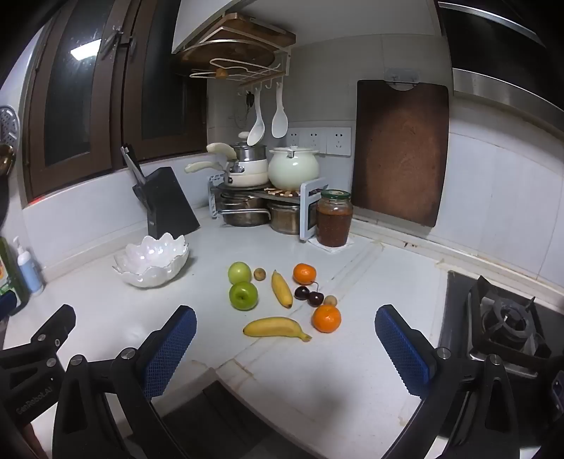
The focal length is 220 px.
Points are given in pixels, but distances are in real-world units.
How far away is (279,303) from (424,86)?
2.073ft

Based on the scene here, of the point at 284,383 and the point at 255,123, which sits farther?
the point at 255,123

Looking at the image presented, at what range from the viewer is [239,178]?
66.9cm

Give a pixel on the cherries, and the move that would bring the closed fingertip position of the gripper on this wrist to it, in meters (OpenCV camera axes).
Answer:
[309,296], offset (0.043, 0.059, 0.253)

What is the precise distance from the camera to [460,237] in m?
0.461

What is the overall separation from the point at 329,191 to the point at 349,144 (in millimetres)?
172

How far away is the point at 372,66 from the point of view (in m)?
0.437

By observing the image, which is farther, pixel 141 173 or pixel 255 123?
pixel 255 123

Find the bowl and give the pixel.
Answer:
(152, 261)

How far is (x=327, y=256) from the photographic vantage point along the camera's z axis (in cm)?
54.6

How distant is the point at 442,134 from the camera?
384 mm

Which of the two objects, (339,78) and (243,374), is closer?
(243,374)

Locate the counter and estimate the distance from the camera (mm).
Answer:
(353, 371), 252 mm

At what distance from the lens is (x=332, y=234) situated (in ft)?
1.871

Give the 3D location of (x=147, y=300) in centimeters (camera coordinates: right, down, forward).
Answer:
(-28.5, 11.9, 37.3)

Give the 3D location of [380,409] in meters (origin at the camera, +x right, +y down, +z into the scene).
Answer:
(0.118, 0.207, 0.191)

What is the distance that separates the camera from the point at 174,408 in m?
0.195

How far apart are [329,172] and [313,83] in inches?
12.55

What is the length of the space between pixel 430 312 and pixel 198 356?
417 mm

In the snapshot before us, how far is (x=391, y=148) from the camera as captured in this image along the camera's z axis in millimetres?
492
